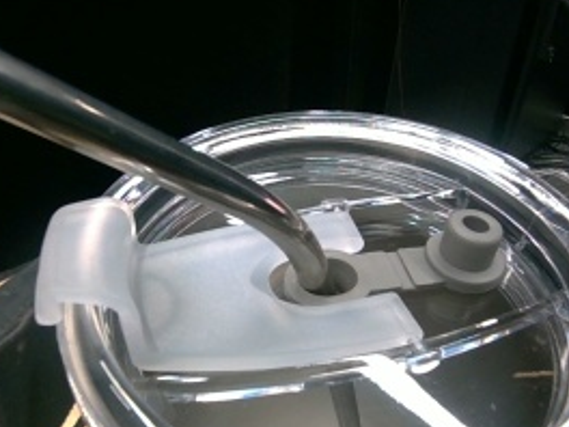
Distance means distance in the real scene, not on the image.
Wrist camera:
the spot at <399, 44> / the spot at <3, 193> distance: 1280 mm
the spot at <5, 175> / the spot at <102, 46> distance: 386 mm
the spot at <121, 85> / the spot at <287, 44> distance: 614 mm
